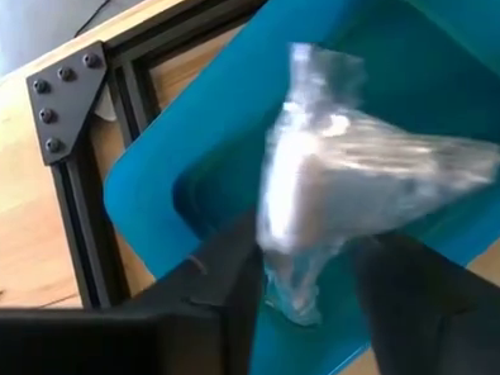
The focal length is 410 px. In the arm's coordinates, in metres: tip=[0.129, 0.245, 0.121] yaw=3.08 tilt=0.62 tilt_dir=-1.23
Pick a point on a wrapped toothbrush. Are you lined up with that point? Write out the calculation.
Wrapped toothbrush: pixel (352, 171)
Spot straight below the gripper: (304, 233)
Error right in the picture ~ 0.015 m
Error up in the picture ~ 0.011 m
Picture right, in the arm's axes = (cos(yaw), sin(yaw)) = (cos(3.08), sin(3.08)) = (-0.998, 0.062)
Picture up, in the arm's axes = (-sin(yaw), cos(yaw)) = (-0.062, -0.998)
Move = error right * picture right + error up * picture up = 0.015 * (-0.998, 0.062) + 0.011 * (-0.062, -0.998) = (-0.016, -0.010) m
Goal = tip + move = (0.129, 0.245) + (-0.016, -0.010) = (0.113, 0.235) m
Distance to move = sqrt((-0.016)**2 + (-0.010)**2) = 0.019 m
Lined up (within 0.02 m)? 0.019 < 0.02, so yes
